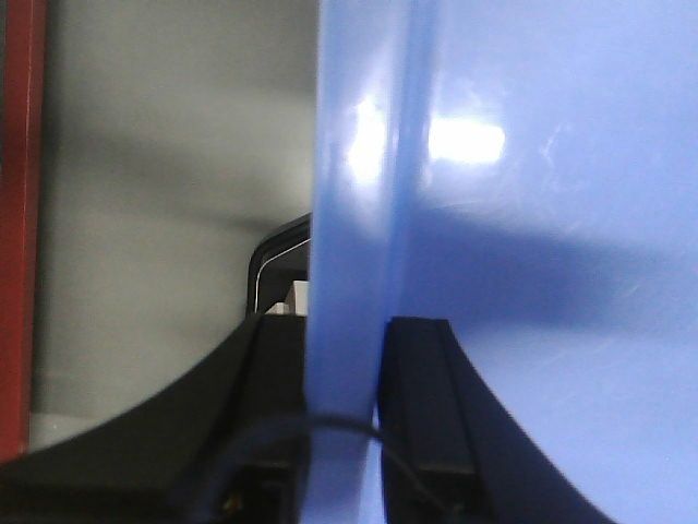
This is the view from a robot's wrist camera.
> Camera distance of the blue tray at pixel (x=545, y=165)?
13.1 cm.
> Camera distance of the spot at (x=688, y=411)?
16.0 cm.
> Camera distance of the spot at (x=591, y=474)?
16.8 cm.
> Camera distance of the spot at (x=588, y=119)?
12.9 cm.
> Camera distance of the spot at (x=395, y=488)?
8.4 cm.
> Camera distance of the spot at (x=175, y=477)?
5.8 cm.
